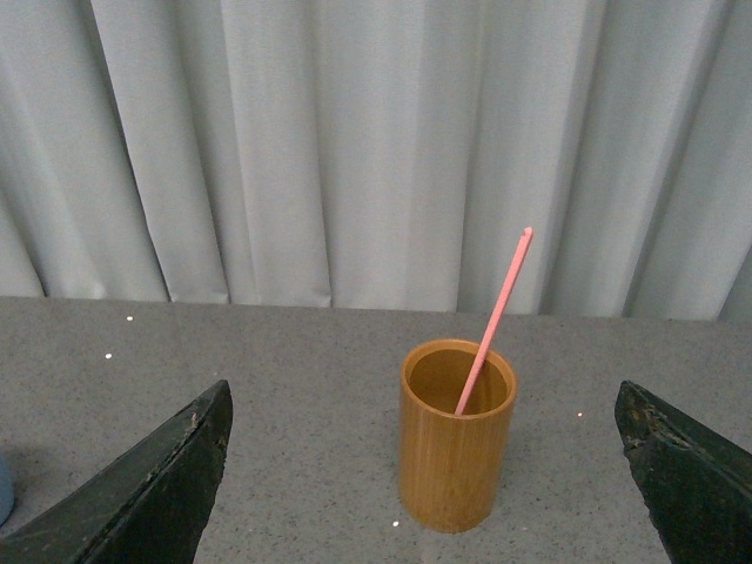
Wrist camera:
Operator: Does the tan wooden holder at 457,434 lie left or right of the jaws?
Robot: right
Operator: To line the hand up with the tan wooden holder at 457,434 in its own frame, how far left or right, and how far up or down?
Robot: 4.4 cm to the right, then 16.5 cm down
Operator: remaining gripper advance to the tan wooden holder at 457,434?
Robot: about 14.0 cm
